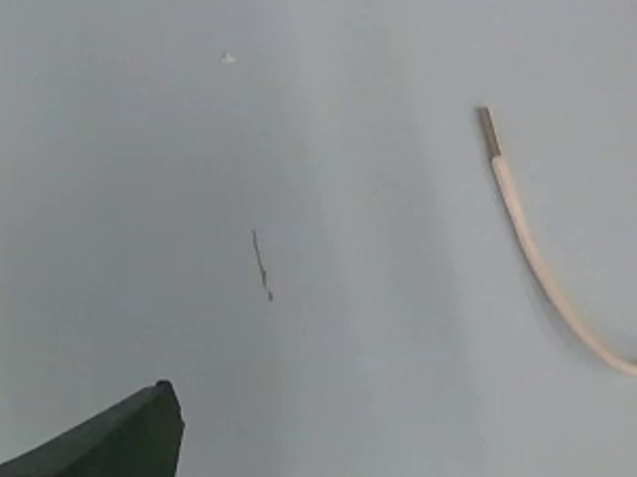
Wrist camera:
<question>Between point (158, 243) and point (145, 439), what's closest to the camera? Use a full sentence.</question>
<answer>Point (158, 243) and point (145, 439) differ in depth, and the closer of them is point (145, 439).</answer>
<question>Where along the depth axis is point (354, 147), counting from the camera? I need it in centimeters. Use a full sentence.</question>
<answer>By my estimate, point (354, 147) is 30.4 cm from the camera.</answer>
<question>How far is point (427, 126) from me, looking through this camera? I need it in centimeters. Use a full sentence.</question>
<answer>From the lens, point (427, 126) is about 30.4 cm away.</answer>
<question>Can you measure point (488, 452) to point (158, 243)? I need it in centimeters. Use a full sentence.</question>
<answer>The distance from point (488, 452) to point (158, 243) is 14.0 cm.</answer>
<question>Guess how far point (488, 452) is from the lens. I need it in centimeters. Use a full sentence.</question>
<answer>Looking through the camera, point (488, 452) is about 29.4 cm away.</answer>
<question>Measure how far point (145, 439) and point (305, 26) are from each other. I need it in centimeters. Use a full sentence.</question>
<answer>distance from point (145, 439) to point (305, 26) is roughly 20.6 cm</answer>
